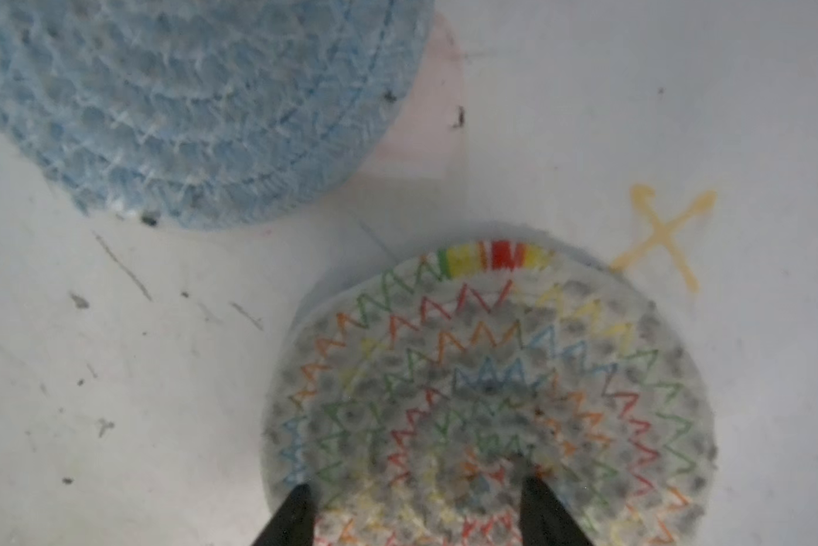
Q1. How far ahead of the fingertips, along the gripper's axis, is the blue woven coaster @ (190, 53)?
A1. 26 millimetres from the fingertips.

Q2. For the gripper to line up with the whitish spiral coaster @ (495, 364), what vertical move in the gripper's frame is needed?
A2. Move 31 millimetres up.

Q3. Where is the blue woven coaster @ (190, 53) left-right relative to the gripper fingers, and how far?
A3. Maybe 45 millimetres to the left.

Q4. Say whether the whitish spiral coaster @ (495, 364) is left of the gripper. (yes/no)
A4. no

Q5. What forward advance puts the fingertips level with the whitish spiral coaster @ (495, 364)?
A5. Roughly 8 millimetres ahead of the tips.

